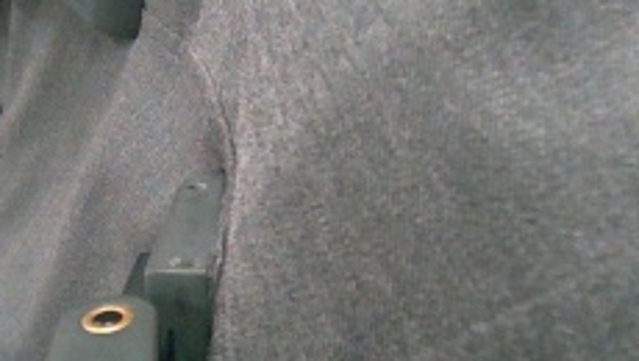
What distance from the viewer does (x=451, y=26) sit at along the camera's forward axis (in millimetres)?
73

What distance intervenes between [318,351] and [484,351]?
0.020 m

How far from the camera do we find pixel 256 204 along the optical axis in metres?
0.084

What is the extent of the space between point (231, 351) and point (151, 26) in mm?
104

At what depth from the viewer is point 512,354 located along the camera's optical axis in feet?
0.205

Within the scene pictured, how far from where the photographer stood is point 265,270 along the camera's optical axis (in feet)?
0.259

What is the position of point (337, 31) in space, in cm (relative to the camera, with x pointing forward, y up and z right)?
(8.3, 2.0, 0.2)

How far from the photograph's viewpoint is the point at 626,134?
62 millimetres

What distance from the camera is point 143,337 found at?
69 mm

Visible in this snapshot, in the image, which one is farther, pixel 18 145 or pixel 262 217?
pixel 18 145

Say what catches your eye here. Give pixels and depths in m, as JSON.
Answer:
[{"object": "cloth", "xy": [529, 184], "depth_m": 0.065}]

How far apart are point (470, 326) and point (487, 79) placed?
1.08 inches

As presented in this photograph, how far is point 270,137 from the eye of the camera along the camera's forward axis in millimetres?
86

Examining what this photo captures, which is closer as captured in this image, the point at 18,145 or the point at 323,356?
the point at 323,356

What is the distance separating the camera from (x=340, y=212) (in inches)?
3.01

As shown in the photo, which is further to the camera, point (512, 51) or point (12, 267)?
point (12, 267)

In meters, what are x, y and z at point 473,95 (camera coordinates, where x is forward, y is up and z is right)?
(0.070, 0.010, 0.017)
